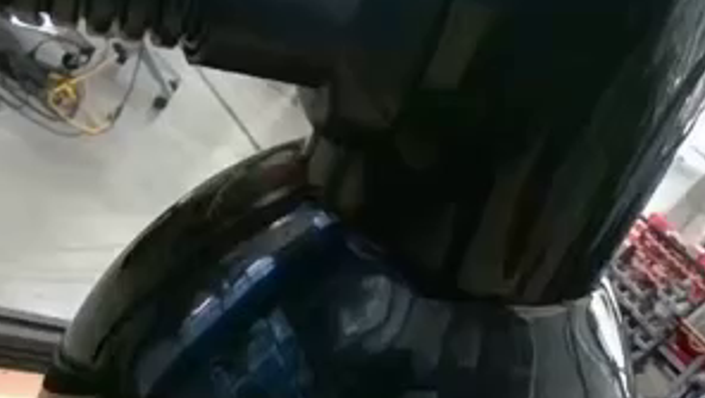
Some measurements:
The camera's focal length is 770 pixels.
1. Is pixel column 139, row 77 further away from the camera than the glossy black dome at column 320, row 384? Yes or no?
Yes.
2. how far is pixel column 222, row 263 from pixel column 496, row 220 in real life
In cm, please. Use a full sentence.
distance from pixel column 496, row 220 to pixel column 222, row 263 is roughly 4.0cm
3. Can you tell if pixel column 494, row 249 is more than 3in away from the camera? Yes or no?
Yes.
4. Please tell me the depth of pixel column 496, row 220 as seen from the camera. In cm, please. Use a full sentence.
Relative to the camera, pixel column 496, row 220 sits at a depth of 10.9cm.
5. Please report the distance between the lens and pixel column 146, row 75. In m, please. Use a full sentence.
Measured from the camera, pixel column 146, row 75 is 3.728m away.
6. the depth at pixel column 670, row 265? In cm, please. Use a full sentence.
From the viewpoint of this photo, pixel column 670, row 265 is 298.4cm away.
